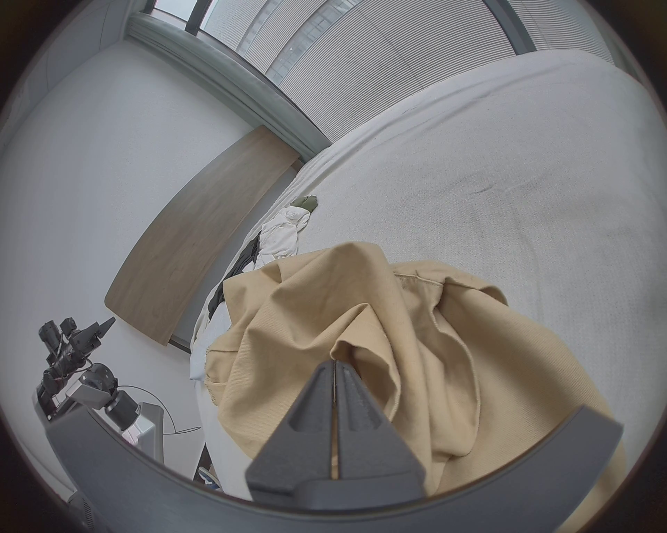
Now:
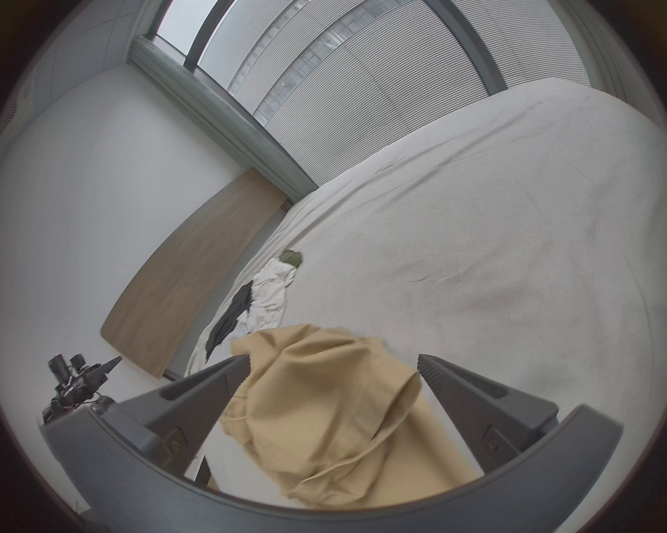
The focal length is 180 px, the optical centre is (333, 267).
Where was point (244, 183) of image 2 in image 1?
[254, 140]
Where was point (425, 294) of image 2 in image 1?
[493, 205]
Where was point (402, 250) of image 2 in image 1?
[448, 167]
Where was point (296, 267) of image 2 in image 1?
[310, 211]
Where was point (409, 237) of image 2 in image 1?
[455, 155]
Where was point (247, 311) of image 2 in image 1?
[254, 261]
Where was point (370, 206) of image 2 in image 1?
[397, 140]
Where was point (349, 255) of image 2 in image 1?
[377, 185]
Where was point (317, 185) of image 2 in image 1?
[332, 142]
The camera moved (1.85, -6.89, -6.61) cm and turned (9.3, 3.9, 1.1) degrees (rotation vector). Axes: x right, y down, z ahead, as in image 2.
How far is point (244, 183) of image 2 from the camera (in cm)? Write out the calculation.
Match in image 1: (254, 140)
Lens distortion: too large to triangulate
Depth ≈ 118.2 cm
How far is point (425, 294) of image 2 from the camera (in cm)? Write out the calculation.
Match in image 1: (493, 205)
Lens distortion: too large to triangulate
Depth ≈ 20.1 cm
